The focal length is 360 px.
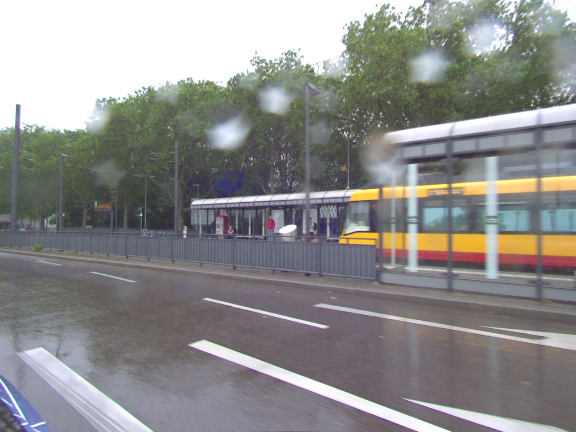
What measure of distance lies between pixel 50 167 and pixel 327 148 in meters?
50.6

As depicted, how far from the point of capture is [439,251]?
508 inches

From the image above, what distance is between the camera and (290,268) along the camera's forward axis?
8747 millimetres

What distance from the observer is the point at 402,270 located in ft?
26.9

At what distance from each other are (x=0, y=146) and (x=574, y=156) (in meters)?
92.6

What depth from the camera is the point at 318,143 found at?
3256 cm

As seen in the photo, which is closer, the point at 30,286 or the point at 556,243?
the point at 30,286

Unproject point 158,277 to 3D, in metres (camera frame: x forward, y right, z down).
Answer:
(12.07, -4.31, 1.99)

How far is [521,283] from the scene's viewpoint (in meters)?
7.12

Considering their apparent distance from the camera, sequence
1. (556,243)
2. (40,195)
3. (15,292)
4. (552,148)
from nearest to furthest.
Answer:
(552,148)
(15,292)
(556,243)
(40,195)

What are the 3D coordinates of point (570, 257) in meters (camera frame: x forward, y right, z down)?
(10.64, 8.47, 1.21)

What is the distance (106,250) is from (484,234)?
1398 centimetres

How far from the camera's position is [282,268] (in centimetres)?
887

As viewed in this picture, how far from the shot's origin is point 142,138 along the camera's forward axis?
4089 centimetres

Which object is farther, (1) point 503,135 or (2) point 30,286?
(2) point 30,286

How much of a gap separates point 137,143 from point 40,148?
36422 mm

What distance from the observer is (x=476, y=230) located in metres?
12.3

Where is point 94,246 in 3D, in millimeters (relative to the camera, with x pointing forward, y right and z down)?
(14897, -7927, 1228)

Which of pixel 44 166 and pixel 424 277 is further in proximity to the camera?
pixel 44 166

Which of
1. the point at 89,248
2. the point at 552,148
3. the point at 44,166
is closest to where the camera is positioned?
the point at 552,148

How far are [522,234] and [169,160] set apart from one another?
3513 cm

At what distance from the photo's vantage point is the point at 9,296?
7.61 metres

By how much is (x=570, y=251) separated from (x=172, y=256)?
12219 millimetres
